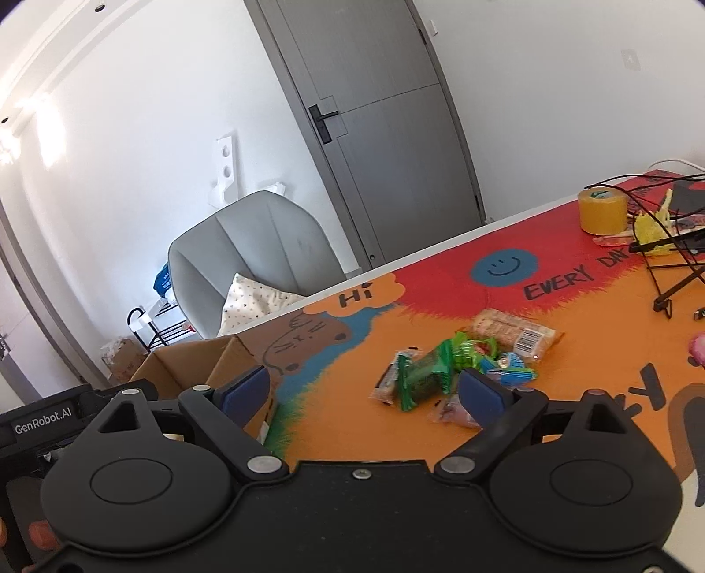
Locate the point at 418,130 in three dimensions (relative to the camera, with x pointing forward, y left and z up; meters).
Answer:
(1.704, -0.323, 0.913)

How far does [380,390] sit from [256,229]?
763 millimetres

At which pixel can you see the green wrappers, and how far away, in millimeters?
(425, 378), 271 millimeters

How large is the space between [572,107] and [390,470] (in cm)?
110.1

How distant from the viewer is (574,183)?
915 millimetres

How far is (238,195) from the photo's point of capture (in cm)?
173.7

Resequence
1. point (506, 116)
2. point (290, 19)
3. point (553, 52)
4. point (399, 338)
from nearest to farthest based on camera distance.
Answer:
point (399, 338)
point (553, 52)
point (506, 116)
point (290, 19)

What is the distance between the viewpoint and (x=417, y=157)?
1.774 m

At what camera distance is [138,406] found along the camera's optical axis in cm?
7.1

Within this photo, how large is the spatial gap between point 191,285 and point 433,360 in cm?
74.2

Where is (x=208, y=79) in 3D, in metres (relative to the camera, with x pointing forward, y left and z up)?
(1.430, 0.870, 1.197)

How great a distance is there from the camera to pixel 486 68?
1.094 metres

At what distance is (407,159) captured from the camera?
177.9 centimetres

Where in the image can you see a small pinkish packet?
[454, 412]

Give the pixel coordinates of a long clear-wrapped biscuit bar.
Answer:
(513,331)

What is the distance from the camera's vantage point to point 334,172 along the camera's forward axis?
1.773 metres

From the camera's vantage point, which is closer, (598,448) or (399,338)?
(598,448)

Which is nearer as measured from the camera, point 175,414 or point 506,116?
point 175,414

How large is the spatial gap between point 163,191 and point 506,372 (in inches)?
82.31

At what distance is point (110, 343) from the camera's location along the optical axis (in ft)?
6.932
